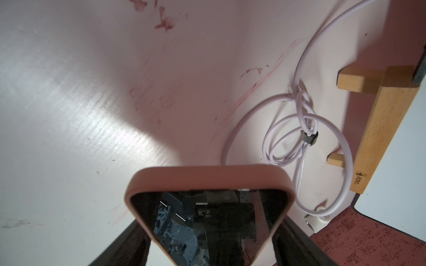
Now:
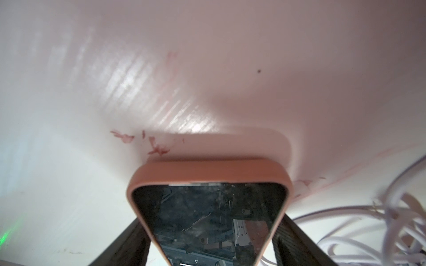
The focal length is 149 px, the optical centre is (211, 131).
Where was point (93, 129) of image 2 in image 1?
out of view
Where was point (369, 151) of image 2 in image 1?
[285, 42]
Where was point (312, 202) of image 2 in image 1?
[261, 90]
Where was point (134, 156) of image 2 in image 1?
[142, 29]
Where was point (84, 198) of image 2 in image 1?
[67, 96]
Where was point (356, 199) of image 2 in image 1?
[281, 87]
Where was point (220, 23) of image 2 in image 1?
out of view
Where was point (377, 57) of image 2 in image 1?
out of view
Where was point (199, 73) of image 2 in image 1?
out of view
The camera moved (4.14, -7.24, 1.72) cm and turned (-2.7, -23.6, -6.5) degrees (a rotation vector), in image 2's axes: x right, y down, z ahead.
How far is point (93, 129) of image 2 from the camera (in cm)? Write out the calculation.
Same point in image 1: out of view, so can't triangulate
Depth by eye ≈ 6.4 cm
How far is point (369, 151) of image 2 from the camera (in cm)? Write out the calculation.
Same point in image 1: (285, 42)
Lens distortion: small, but non-square pixels can throw off triangulation
Depth by eye ≈ 6.6 cm
